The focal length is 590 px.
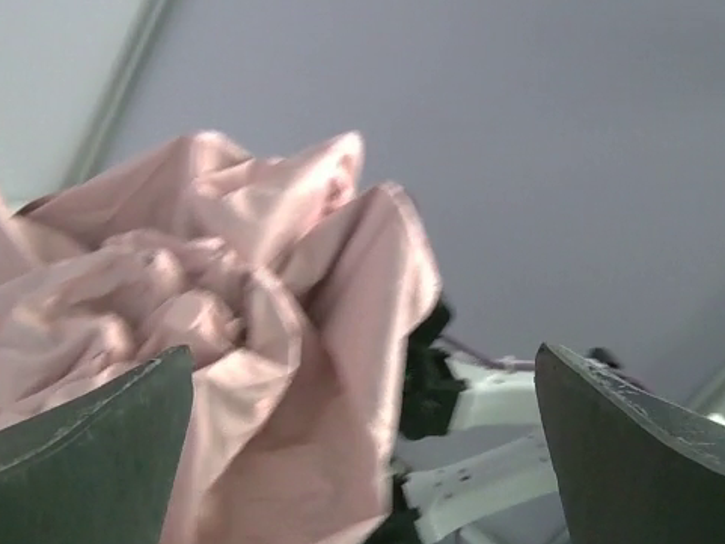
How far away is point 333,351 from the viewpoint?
321 mm

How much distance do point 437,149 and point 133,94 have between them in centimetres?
54.3

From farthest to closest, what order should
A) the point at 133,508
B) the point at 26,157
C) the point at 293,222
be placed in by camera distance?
the point at 26,157
the point at 293,222
the point at 133,508

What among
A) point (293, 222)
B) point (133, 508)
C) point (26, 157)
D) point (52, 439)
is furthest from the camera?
point (26, 157)

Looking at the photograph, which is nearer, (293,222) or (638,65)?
(293,222)

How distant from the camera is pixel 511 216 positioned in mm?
855

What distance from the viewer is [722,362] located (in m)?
0.791

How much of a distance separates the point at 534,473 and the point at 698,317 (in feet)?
1.230

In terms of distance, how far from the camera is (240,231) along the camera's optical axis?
338 mm

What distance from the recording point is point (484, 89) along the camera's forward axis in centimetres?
84.4

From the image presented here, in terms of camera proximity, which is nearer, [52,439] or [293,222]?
[52,439]

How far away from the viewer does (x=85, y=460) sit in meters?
0.092

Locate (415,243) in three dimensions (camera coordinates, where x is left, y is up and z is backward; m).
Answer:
(-0.030, 0.016, -0.332)

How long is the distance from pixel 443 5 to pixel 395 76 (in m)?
0.117

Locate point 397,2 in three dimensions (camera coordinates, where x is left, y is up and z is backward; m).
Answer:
(-0.051, 0.393, -0.867)

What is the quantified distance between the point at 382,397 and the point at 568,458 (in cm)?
17.2

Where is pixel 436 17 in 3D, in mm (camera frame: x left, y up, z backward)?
(-106, 365, -853)

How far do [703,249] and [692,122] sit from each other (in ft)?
0.550

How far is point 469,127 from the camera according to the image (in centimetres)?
85.8

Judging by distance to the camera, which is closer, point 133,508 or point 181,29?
point 133,508

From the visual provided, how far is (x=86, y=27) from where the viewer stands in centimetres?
90.3

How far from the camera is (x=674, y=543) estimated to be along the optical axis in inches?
3.13

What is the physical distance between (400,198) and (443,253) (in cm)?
56.0
